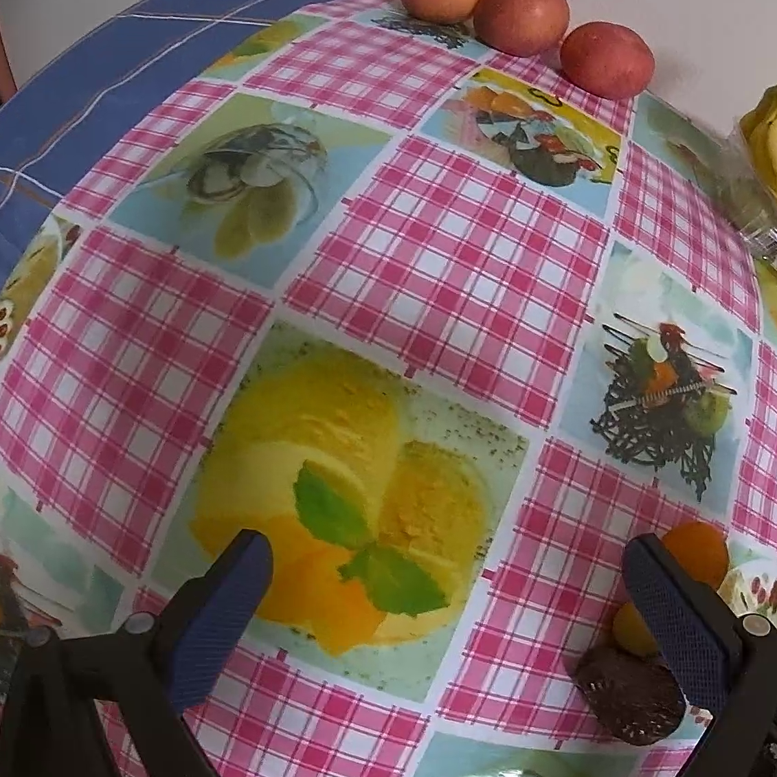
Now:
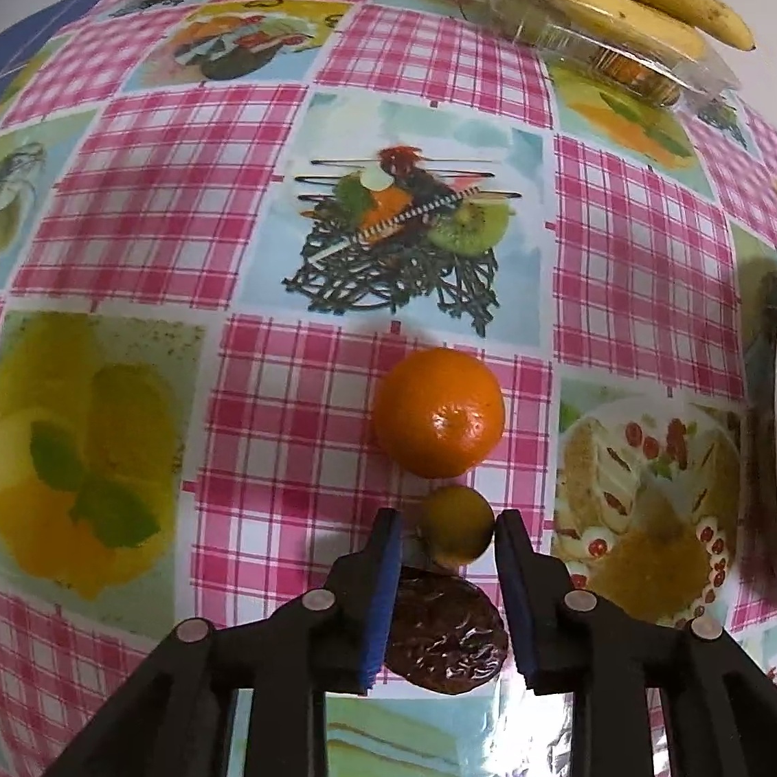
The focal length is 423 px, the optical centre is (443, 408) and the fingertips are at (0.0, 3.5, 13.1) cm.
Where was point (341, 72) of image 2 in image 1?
[632, 225]
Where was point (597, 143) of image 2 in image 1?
out of view
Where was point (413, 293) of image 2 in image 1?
[668, 458]
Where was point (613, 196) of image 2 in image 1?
out of view
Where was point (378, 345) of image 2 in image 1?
[643, 493]
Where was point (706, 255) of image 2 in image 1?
out of view
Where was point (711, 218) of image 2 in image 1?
out of view
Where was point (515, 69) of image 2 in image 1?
[738, 263]
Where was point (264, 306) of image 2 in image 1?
[575, 439]
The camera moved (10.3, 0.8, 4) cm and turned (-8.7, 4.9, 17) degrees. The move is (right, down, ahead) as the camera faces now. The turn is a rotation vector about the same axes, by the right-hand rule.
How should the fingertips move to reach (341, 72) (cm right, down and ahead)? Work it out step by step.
In image 1: (632, 225)
Lens distortion: too large to triangulate
Depth by eye ~ 16.0 cm
Right of the camera ~ -5.2 cm
Down from the camera ~ -17.2 cm
From the fingertips = (right, down, depth) - fingertips = (-5.2, -17.2, 16.0) - (0.0, 3.5, 13.1) = (-5.2, -20.7, 2.9) cm
Between the fingers? no
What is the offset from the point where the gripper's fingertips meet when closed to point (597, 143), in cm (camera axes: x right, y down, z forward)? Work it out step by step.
In image 1: out of view, so can't triangulate
Depth by eye ~ 18.6 cm
Right of the camera ~ 8.4 cm
Down from the camera ~ -14.4 cm
From the fingertips = (right, down, depth) - fingertips = (8.4, -14.4, 18.6) - (0.0, 3.5, 13.1) = (8.4, -17.9, 5.5) cm
Between the fingers? no
